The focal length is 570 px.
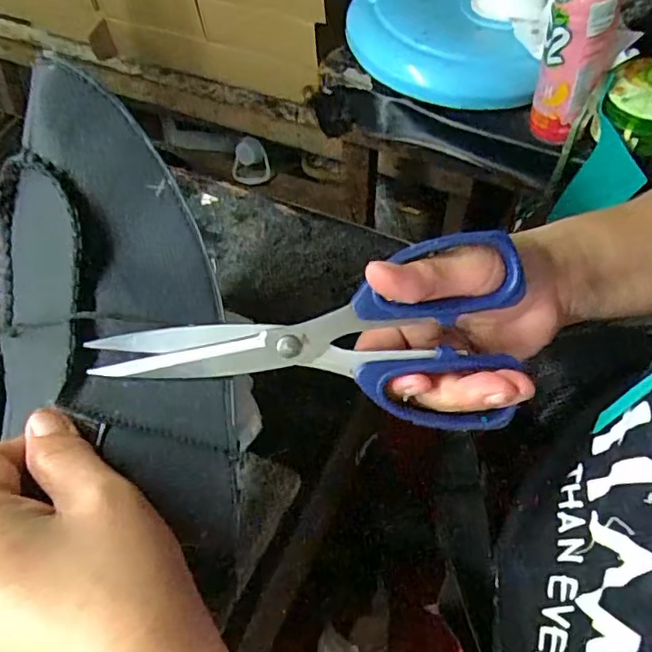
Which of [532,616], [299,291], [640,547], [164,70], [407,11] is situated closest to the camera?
[640,547]

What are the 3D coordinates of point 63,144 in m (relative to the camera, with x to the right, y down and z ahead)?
(-0.117, -0.082, 0.270)

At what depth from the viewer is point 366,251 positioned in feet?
1.36

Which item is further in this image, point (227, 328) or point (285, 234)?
point (285, 234)

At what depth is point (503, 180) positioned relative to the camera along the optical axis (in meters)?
0.66

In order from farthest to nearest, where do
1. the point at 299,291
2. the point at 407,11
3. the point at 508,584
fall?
the point at 407,11 → the point at 299,291 → the point at 508,584

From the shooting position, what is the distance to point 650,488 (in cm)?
23.2

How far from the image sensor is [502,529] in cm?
32.9

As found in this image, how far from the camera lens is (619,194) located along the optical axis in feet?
1.79

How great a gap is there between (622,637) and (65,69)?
332mm

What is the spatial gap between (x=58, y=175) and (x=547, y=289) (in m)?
0.24

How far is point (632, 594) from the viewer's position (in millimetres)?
222

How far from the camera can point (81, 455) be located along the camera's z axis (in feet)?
0.69

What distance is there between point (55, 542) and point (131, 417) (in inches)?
2.87

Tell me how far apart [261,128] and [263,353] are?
897mm

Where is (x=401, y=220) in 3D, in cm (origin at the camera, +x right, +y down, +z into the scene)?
(15.5, -20.8, 111.7)

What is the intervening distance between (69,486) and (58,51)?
1.30m

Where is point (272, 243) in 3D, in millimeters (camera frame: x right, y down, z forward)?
(-37, -61, 426)

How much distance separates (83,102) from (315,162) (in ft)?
3.02

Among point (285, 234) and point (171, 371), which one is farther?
point (285, 234)

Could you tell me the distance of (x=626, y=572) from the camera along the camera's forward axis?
0.23 m

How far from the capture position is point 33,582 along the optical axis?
0.17 metres

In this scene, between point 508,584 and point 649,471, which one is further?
point 508,584
